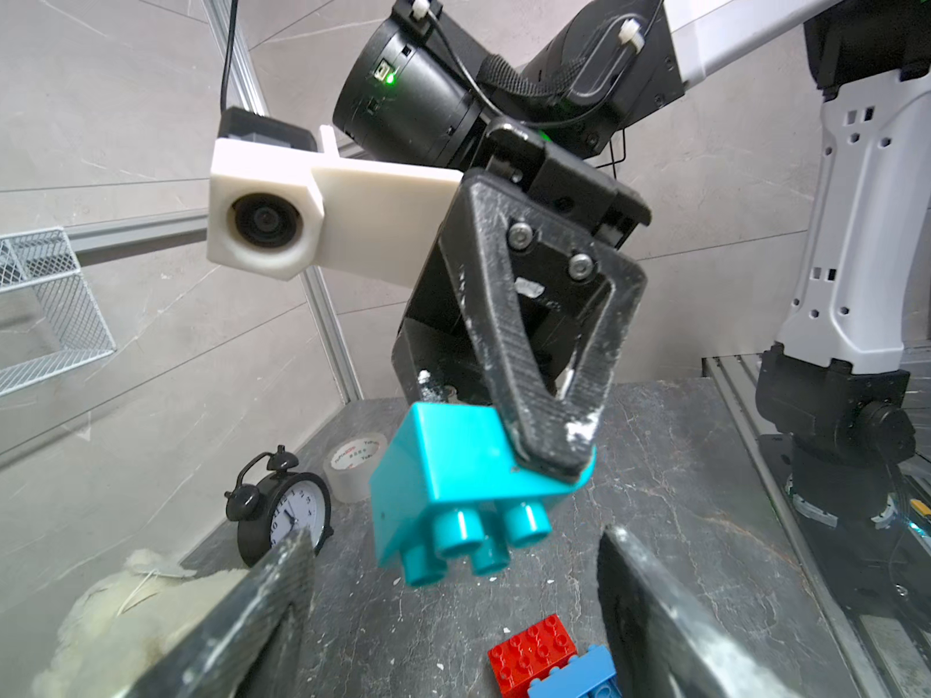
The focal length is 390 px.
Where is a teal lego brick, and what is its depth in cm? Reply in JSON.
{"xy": [457, 502], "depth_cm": 6.9}
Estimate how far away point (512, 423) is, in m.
0.080
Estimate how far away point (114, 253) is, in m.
0.549
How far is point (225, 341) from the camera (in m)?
0.681
